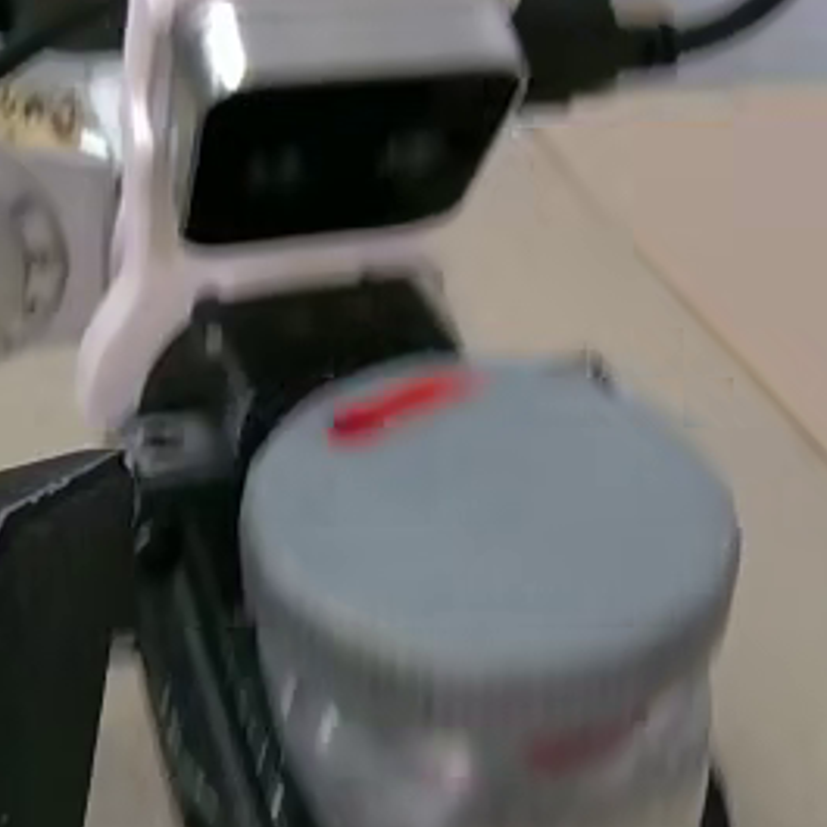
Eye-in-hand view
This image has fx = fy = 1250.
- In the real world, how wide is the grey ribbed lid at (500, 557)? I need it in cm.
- 4.6 cm.
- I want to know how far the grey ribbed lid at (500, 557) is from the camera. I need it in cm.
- 11.2 cm.
